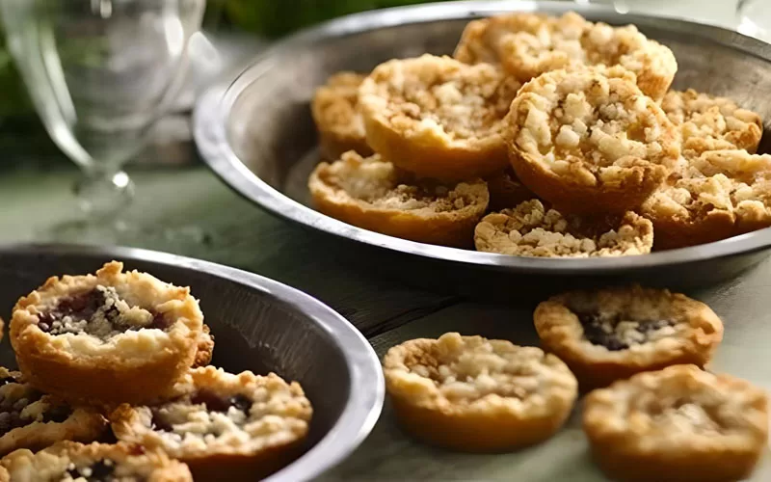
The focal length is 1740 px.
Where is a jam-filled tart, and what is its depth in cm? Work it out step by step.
Location: (107, 336)
Edges: (11, 338), (201, 331)
Apparent span = √((201 - 11)² + (338 - 331)²) = 190 px
Physical span ≈ 6.4 cm
Distance = focal length × physical span / apparent span = 1740 × 6.4 / 190 = 58.6 cm
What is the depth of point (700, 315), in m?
0.605
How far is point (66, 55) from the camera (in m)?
0.774
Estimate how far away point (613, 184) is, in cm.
62.9
